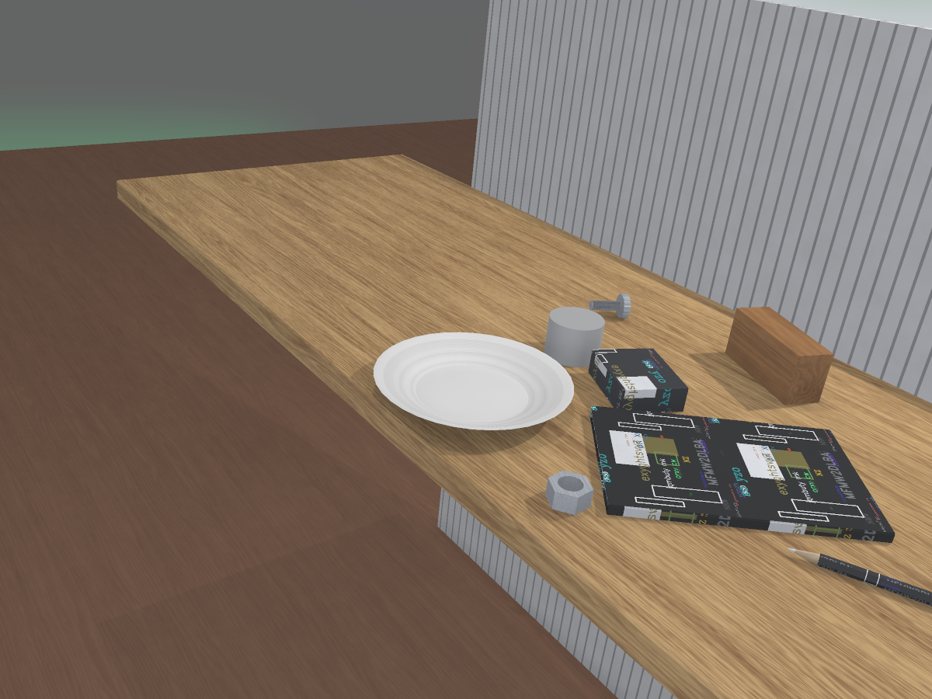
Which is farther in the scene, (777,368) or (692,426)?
(777,368)

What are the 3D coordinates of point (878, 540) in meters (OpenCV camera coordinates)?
(0.324, 0.150, 0.695)

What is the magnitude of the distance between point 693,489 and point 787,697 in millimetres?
202

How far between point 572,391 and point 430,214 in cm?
56.9

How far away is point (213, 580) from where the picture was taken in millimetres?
1900

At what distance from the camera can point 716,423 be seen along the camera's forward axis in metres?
0.820

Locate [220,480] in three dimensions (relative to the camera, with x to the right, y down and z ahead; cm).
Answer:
(-61.7, 32.9, 221.8)

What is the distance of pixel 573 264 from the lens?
1186mm

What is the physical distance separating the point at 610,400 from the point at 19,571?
1544 millimetres

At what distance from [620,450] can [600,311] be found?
0.320 meters

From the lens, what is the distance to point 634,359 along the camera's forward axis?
0.882 metres

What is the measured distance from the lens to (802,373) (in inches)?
34.34

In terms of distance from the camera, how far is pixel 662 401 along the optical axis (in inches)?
33.10

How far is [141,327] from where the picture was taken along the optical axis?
292.1 centimetres

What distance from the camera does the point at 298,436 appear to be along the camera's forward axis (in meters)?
2.428

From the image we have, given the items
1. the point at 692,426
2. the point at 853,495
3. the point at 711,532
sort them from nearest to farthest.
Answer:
the point at 711,532 < the point at 853,495 < the point at 692,426

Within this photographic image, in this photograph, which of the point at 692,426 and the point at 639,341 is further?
the point at 639,341
